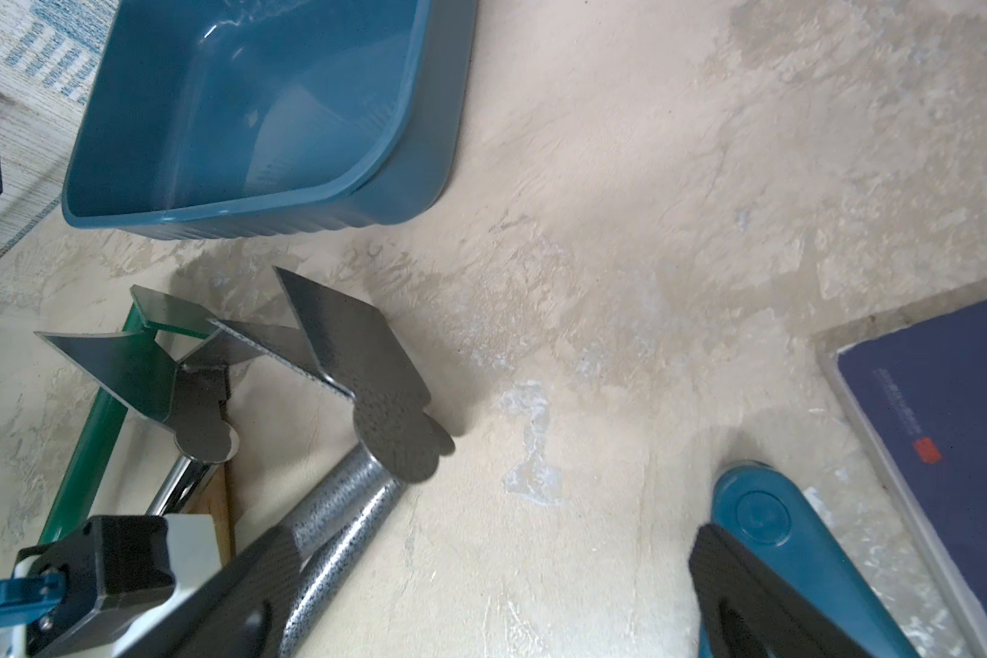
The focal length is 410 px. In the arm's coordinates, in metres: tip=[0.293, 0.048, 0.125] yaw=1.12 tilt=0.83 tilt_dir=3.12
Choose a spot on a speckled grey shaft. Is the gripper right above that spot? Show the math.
Speckled grey shaft: at (323, 513)
Where the gripper would land: (594, 500)
Offset right in the image ~ -0.133 m
Offset up in the image ~ -0.010 m
Image right, in the arm's axes = (cos(yaw), sin(yaw)) = (cos(1.12), sin(1.12)) = (0.436, 0.900)
Image up, in the arm's axes = (-sin(yaw), cos(yaw)) = (-0.900, 0.436)
Move = offset right * image right + offset up * image up = -0.133 * (0.436, 0.900) + (-0.010) * (-0.900, 0.436) = (-0.049, -0.124) m
Goal = tip + move = (0.293, 0.048) + (-0.049, -0.124) = (0.244, -0.076) m
Length of the move = sqrt((-0.049)**2 + (-0.124)**2) = 0.133 m
Lined up (within 0.02 m)? 0.133 >= 0.02, so no
